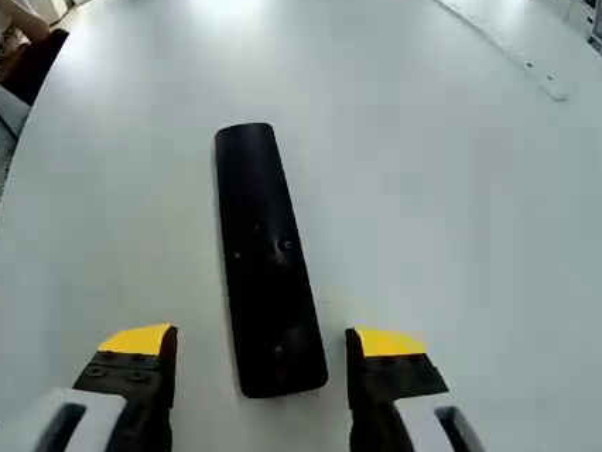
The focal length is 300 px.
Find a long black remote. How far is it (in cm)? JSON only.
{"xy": [279, 346], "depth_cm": 11.3}
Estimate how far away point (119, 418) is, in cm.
5.4
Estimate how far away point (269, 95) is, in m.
0.215
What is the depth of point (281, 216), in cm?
14.7
